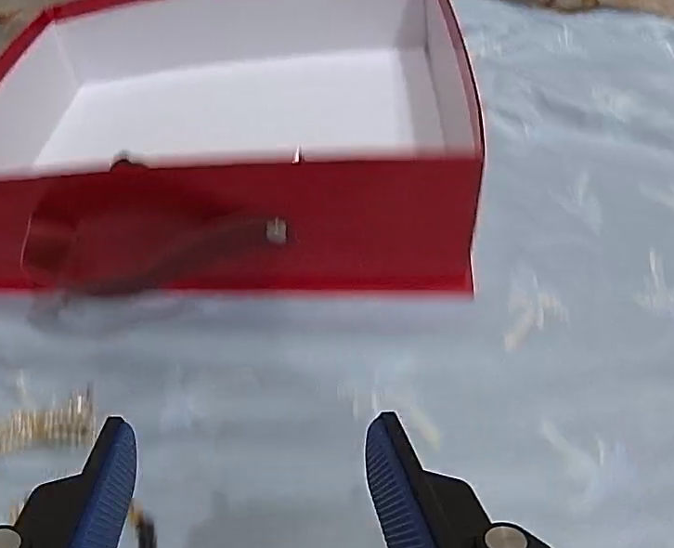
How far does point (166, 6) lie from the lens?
1.365 feet

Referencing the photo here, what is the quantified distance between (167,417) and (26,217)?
131 millimetres

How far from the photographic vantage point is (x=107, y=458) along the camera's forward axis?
0.094 m

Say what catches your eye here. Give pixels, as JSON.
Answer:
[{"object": "gold chain", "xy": [30, 433]}]

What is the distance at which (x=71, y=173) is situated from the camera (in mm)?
249

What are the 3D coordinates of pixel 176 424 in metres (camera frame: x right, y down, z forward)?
(-0.073, 0.069, 0.251)

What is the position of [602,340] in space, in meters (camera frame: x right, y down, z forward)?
(0.138, 0.033, 0.273)

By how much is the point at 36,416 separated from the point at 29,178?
0.119 m

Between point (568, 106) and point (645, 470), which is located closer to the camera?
point (645, 470)

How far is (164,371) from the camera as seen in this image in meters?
0.273

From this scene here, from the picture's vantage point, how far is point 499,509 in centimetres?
21.5

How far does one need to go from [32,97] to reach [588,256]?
41.9 centimetres

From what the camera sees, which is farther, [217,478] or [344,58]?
[344,58]

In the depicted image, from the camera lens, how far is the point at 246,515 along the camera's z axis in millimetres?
218

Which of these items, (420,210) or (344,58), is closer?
(420,210)

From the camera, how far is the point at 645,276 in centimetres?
30.2

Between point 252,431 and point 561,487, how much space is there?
13.8cm

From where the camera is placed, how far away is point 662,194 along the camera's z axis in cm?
35.3
